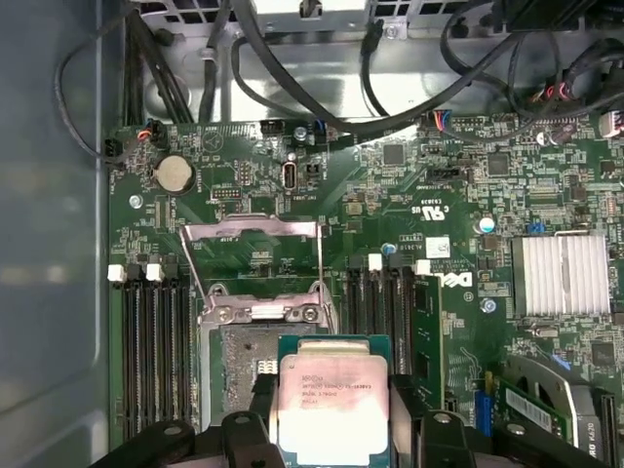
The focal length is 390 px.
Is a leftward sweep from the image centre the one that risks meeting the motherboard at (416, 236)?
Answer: No.
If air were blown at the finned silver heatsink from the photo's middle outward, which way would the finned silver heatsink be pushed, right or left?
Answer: Right.
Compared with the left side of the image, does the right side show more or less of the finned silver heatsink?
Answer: More.
